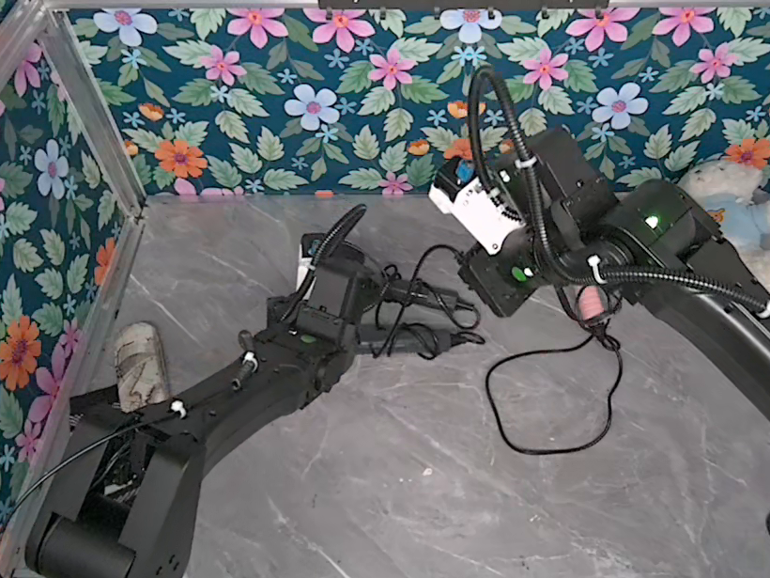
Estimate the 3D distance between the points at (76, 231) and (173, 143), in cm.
21.3
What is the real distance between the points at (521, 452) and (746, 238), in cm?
50.2
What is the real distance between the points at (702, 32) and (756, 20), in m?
0.073
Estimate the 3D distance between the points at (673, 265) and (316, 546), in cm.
60.3
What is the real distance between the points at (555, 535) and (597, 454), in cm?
12.8
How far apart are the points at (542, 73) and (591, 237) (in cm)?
64.6
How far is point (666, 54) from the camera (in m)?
1.048
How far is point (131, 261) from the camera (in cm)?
115.0
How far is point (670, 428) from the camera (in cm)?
95.5
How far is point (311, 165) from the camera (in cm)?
121.4
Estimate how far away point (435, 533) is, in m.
0.864
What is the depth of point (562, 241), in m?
0.548
